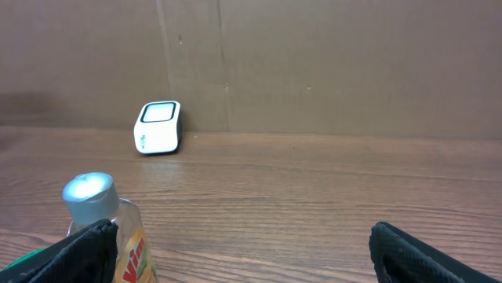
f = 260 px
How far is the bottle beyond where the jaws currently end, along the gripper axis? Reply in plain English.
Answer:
64 mm or so.
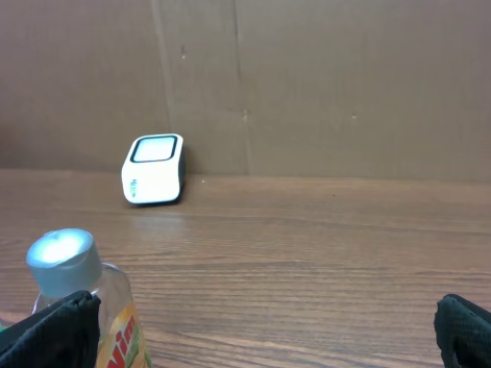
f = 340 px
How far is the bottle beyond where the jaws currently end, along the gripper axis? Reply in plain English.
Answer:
62 mm or so.
